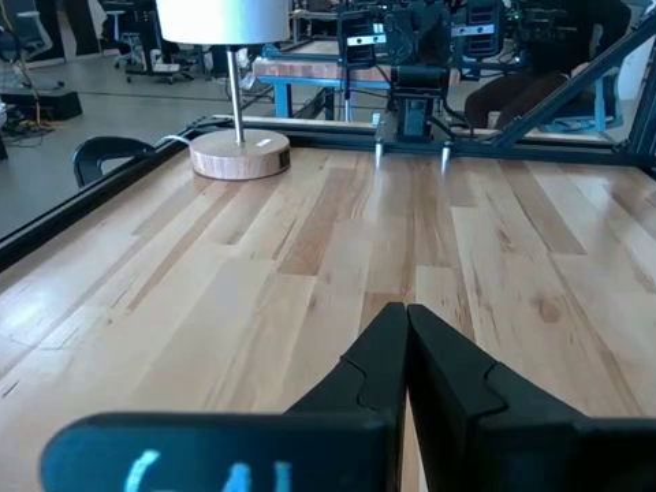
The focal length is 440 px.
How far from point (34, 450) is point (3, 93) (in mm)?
5337

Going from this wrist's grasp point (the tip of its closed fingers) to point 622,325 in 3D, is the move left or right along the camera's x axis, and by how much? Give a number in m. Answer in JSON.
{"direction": "right", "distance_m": 0.210}

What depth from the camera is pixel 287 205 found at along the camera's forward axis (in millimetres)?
536

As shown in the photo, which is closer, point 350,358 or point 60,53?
point 350,358

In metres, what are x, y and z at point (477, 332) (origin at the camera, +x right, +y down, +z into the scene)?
(0.113, 0.066, 0.324)

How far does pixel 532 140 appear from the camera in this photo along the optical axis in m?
0.715

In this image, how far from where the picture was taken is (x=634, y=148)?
0.656 metres

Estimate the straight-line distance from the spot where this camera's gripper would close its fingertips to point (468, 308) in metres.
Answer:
0.262

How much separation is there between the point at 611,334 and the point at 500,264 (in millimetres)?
116

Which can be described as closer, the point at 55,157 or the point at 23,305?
the point at 23,305

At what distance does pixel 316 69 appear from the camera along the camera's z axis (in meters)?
1.797

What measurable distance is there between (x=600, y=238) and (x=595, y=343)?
0.191 meters

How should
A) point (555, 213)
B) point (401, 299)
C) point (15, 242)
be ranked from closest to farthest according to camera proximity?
1. point (401, 299)
2. point (15, 242)
3. point (555, 213)

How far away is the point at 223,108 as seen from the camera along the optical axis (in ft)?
16.191

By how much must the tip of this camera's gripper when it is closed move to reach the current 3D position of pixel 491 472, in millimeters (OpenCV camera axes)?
(-1, 8, -54)

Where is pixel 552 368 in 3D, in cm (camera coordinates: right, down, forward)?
(15.4, 8.4, 28.8)

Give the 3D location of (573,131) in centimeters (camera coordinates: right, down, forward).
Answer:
(44.6, -20.8, 76.3)

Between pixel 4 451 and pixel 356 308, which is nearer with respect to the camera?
pixel 4 451

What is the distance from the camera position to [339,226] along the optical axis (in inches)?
19.09

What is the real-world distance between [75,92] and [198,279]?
5590mm

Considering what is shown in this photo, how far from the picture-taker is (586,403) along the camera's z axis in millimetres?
261

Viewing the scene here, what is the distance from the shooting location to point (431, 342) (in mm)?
82

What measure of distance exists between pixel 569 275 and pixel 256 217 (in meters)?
0.329

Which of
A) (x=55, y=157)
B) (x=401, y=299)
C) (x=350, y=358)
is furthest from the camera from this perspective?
(x=55, y=157)

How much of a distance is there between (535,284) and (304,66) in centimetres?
162.8

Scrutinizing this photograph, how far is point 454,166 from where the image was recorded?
660mm

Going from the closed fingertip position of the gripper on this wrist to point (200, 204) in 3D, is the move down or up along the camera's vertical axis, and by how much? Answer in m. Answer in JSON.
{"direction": "up", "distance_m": 0.070}
